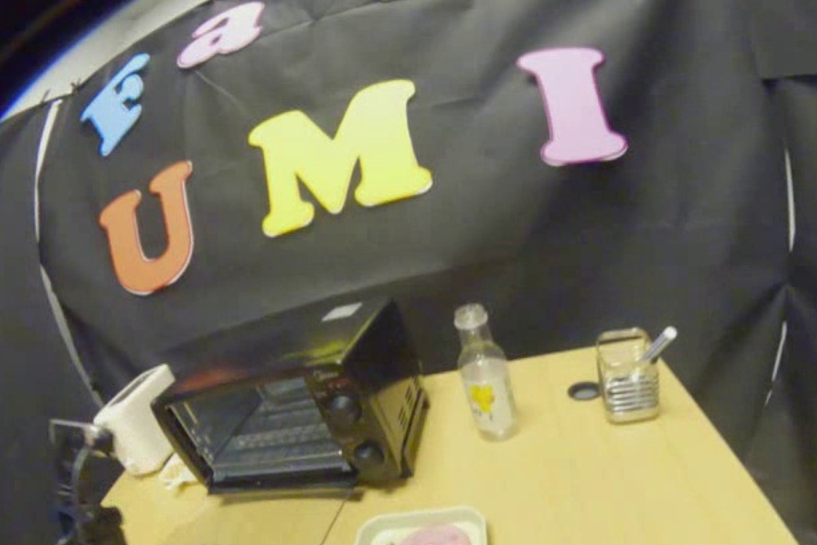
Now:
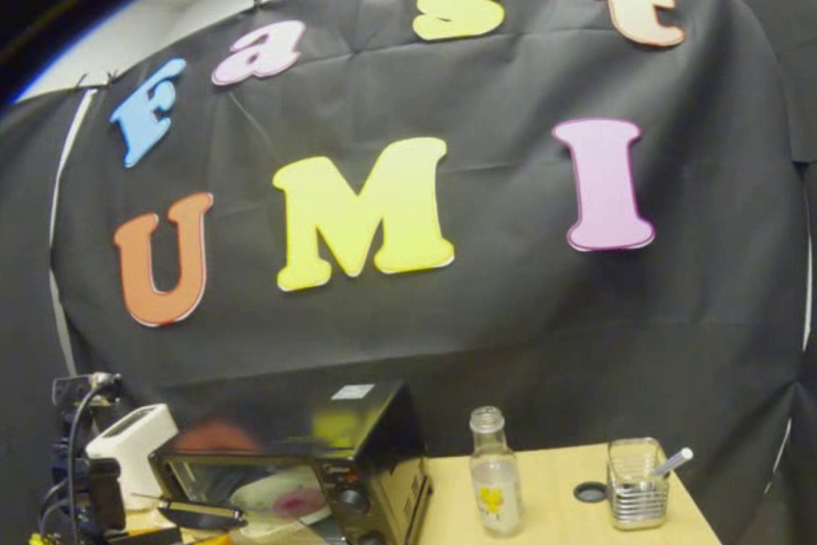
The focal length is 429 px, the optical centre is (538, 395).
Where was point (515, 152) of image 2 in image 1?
[483, 85]
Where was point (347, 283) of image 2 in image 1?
[330, 220]
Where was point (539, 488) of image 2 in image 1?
[533, 390]
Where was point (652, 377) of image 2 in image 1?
[639, 285]
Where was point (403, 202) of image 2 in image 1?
[378, 139]
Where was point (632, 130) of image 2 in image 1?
[595, 55]
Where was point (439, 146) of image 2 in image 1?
[408, 86]
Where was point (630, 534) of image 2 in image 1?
[626, 427]
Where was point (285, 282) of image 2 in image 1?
[270, 228]
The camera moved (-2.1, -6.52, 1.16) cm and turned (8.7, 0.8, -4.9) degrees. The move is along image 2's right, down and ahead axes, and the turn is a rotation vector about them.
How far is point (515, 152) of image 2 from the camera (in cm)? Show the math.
Match in image 1: (483, 85)
Lens distortion: too large to triangulate
Depth ≈ 68.3 cm
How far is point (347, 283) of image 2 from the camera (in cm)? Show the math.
Match in image 1: (330, 220)
Lens distortion: too large to triangulate
Depth ≈ 74.0 cm
